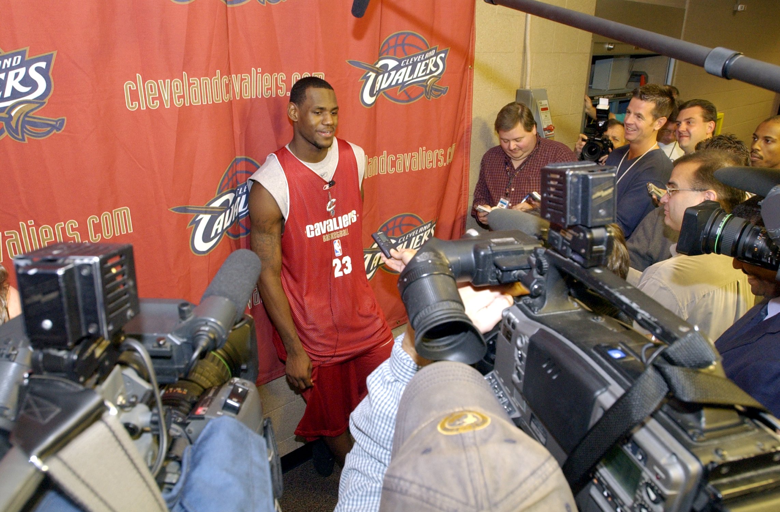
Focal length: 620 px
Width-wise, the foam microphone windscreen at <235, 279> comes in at 5.4 centimeters.
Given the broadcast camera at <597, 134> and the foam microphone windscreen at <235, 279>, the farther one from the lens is the broadcast camera.
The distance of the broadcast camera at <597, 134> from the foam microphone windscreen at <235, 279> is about 185.1 centimeters.
